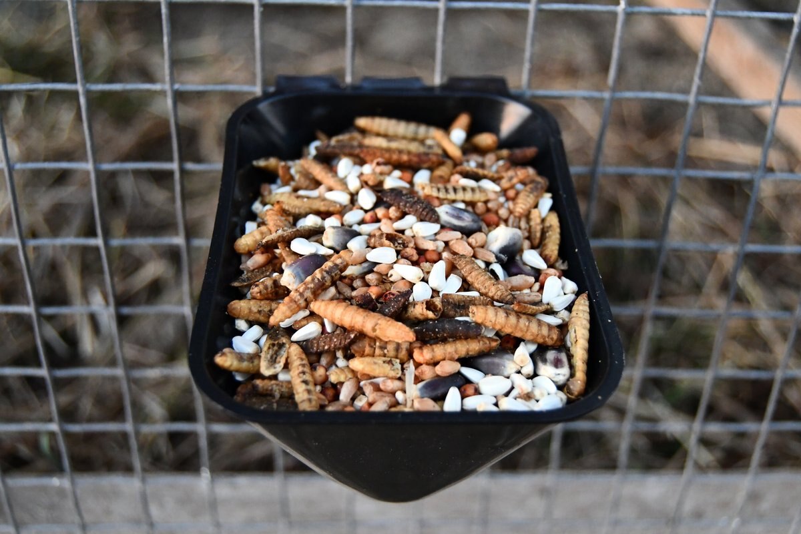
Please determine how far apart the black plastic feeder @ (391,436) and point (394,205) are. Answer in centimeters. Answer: It's about 5.7 cm.
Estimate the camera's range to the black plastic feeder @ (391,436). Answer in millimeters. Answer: The depth is 232 mm.
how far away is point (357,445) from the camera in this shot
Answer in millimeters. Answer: About 235 mm.
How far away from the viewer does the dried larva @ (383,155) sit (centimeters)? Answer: About 28.3 cm.
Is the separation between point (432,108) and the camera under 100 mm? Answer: no
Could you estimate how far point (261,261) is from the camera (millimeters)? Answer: It's roughly 261 mm from the lens.
